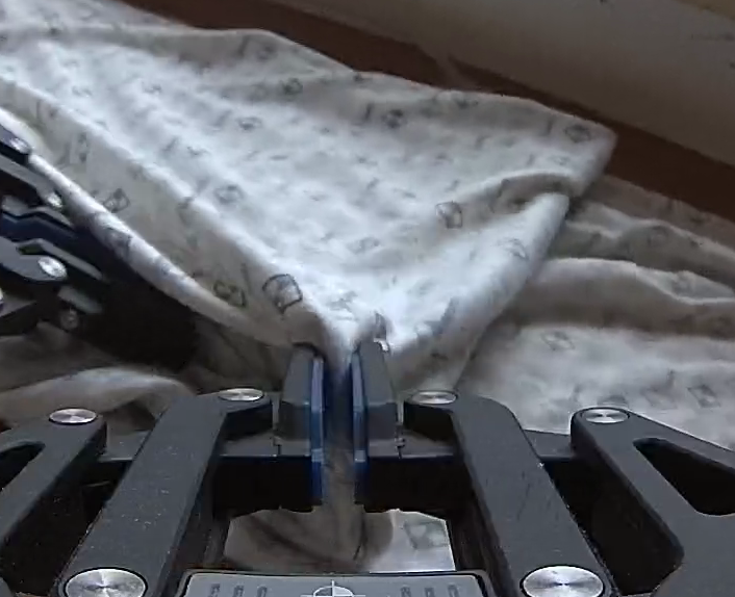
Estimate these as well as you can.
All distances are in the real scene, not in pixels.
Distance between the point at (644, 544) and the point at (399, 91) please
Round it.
Around 28 cm, point to point.
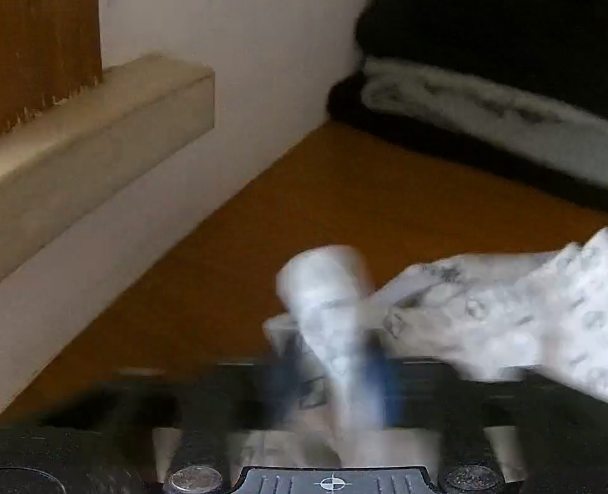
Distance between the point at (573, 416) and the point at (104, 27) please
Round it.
Around 21 cm, point to point.
